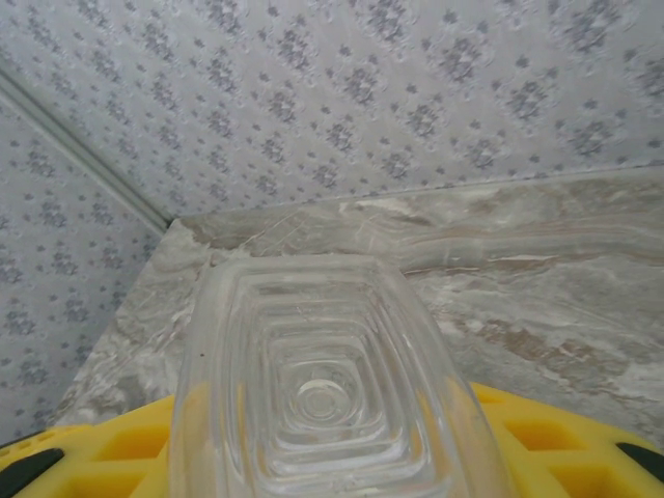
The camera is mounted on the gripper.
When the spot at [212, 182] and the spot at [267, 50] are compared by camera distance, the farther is the spot at [212, 182].
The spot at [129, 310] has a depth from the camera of 27.5 inches.
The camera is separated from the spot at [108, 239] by 30.5 inches.
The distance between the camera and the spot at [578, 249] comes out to 16.2 inches.
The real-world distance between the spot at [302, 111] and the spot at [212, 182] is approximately 10.3 inches.
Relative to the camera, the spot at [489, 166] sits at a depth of 20.3 inches.
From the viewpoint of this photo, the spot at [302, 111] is 21.0 inches away.
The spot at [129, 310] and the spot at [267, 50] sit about 19.4 inches from each other.
